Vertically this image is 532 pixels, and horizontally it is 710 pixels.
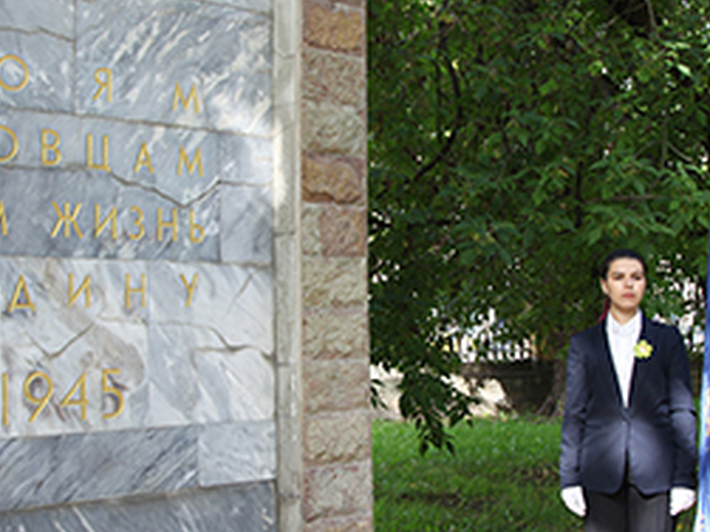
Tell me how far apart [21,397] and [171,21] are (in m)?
1.64

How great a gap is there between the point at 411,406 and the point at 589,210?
1890 mm

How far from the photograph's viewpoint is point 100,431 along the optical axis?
14.2ft

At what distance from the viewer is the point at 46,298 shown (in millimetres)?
4231

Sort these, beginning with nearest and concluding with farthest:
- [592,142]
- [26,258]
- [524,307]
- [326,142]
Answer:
[26,258] < [326,142] < [592,142] < [524,307]

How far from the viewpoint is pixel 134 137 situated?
4509mm

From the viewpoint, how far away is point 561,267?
8.04 meters

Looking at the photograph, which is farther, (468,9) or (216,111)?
(468,9)

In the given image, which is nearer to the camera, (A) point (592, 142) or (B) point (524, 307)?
(A) point (592, 142)

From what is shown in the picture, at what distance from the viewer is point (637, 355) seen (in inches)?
179

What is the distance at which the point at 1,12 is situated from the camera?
165 inches

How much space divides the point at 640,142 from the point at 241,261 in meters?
3.47

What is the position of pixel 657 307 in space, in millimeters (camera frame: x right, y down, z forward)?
(1846, 251, 7026)

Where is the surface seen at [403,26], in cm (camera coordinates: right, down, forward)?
(33, -164, 783)

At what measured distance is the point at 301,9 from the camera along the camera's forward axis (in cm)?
492

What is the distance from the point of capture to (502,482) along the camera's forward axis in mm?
10914

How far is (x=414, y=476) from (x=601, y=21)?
197 inches

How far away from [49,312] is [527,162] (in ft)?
13.0

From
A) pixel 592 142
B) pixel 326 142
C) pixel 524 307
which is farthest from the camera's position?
pixel 524 307

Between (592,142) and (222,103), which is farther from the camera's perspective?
(592,142)

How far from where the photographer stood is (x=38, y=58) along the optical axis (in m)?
4.28

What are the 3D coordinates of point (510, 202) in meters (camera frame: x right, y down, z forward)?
(1.00, -0.41, 7.37)

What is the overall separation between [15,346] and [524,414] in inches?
571
